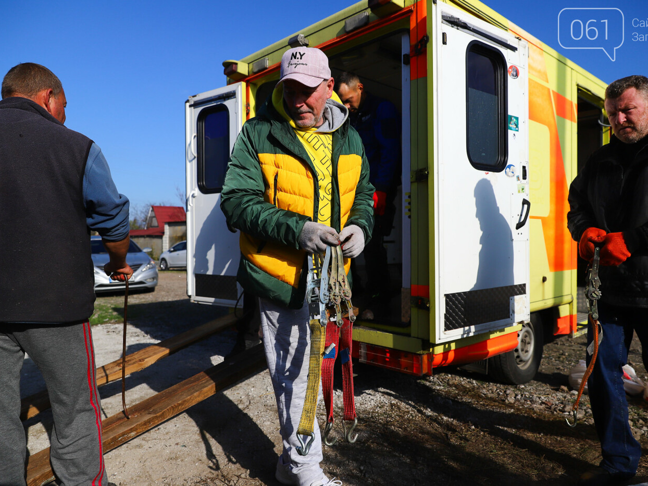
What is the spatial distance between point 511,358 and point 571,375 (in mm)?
580

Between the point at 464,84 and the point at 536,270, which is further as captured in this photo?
the point at 536,270

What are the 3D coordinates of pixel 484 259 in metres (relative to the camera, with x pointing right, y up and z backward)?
(1.06, -0.11, -2.92)

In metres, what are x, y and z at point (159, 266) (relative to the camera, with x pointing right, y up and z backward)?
(-7.91, -1.15, -21.53)

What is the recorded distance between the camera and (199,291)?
415cm

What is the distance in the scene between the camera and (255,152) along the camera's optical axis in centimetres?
207

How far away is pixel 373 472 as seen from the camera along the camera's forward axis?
2493 mm

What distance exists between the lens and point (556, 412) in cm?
334

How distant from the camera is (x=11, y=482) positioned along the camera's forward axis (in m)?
1.79

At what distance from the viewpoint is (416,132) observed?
280 cm

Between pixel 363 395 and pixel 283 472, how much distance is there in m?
1.50

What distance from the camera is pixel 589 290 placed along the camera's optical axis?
2253 millimetres

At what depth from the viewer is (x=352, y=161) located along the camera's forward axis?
7.28 ft

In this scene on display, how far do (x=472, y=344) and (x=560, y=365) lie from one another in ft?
7.58

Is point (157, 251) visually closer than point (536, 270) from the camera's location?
No

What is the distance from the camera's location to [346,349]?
2069 mm

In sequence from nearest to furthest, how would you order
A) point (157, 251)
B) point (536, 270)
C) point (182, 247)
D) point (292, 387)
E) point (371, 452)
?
point (292, 387), point (371, 452), point (536, 270), point (182, 247), point (157, 251)

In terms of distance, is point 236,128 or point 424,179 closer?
point 424,179

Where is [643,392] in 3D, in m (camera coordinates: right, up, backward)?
(2.58, -1.21, -3.54)

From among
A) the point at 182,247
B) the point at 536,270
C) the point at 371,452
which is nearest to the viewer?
the point at 371,452

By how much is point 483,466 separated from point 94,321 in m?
6.59

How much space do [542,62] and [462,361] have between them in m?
2.72

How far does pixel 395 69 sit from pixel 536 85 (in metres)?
1.76
